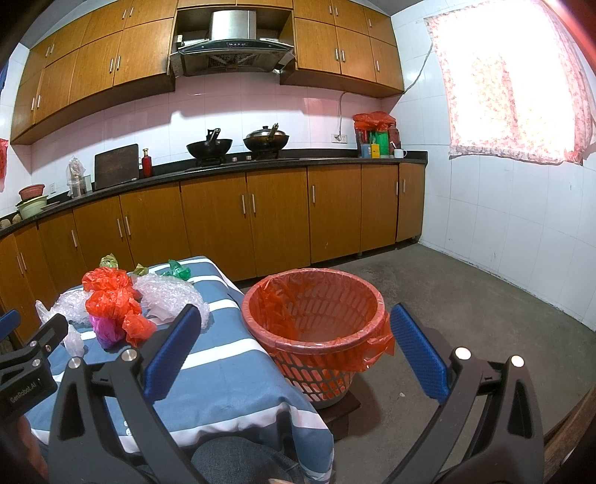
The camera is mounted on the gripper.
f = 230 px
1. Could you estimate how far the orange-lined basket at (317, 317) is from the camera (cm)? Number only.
58.0
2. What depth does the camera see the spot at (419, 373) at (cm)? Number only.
7.7
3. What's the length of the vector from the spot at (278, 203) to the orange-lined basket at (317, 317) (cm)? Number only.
88.9
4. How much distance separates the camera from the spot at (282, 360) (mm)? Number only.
335
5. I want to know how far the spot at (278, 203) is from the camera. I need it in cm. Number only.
134.1
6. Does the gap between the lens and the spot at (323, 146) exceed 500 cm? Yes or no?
No
